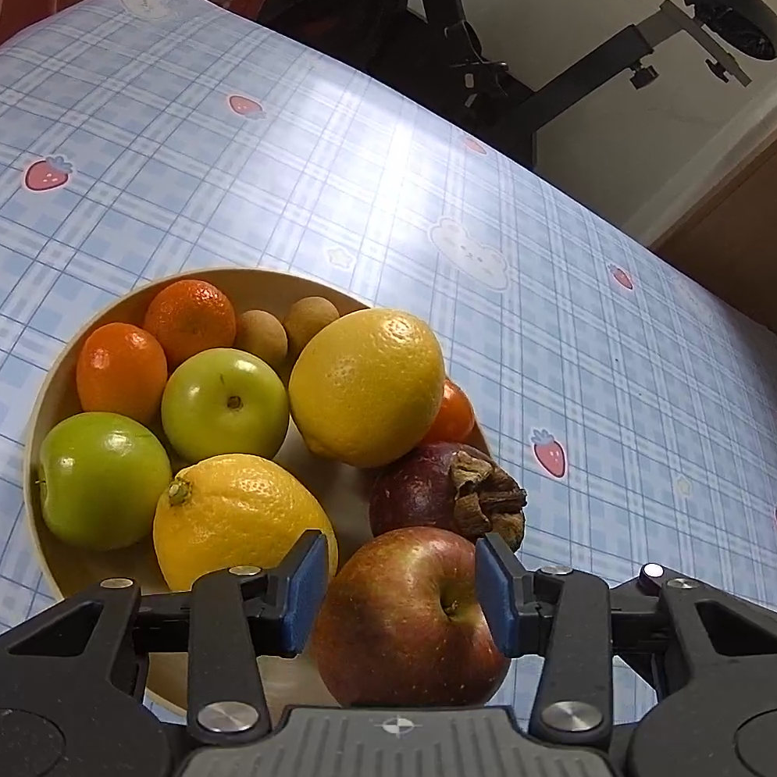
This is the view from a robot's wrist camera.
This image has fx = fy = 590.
(1) Tell me how far into the scene the tan bowl seen at [292, 682] sits, measured from the camera. (Unit: centimeters) Digits only.
Solution: 19.1
(2) Before the grasp: does the large lemon seen at [365, 383] fit within a 8 centimetres grip aperture? Yes or no?
Solution: yes
(3) Which is nearest the camera out of the green apple seen at [222, 404] and the red apple seen at [400, 633]?
Solution: red apple
(4) What's the straight distance from the large lemon seen at [365, 383] over to the green apple seen at [222, 404] in centimeters? Digits only.
Solution: 5.1
